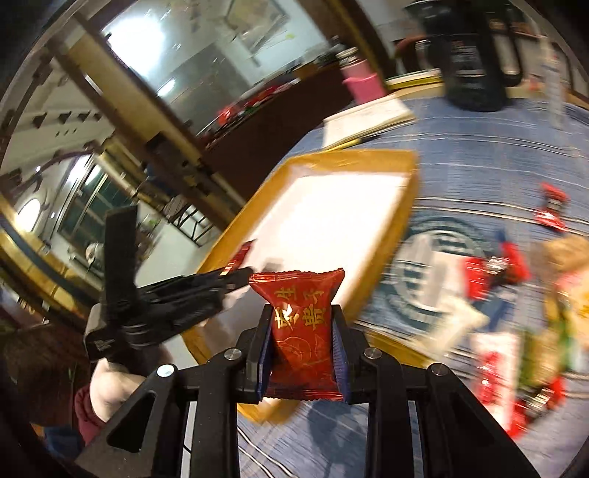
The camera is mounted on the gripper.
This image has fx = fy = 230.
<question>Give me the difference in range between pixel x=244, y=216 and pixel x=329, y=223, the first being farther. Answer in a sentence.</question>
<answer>The depth gap between pixel x=329, y=223 and the farther pixel x=244, y=216 is 6.6 cm.</answer>
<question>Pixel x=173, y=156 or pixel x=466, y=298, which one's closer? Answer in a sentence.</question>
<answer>Weighing pixel x=466, y=298 against pixel x=173, y=156 for camera distance, the nearer is pixel x=466, y=298.</answer>
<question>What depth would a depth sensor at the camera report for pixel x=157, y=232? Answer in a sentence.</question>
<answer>Measured from the camera, pixel x=157, y=232 is 399.3 cm away.</answer>
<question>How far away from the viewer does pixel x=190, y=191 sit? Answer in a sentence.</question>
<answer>The depth of pixel x=190, y=191 is 121.4 cm.</answer>
